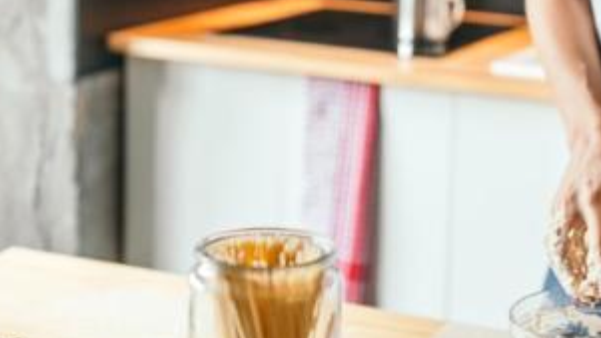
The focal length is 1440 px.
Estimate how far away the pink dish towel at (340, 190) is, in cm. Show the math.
Opposite edges: (359, 83), (349, 300)
True size ≈ 35.3 cm
Size in pixels = √((359 − 349)² + (300 − 83)²) = 217 px
Distance from the camera = focal length × true size / size in pixels = 1440 × 35.3 / 217 = 234.2 cm
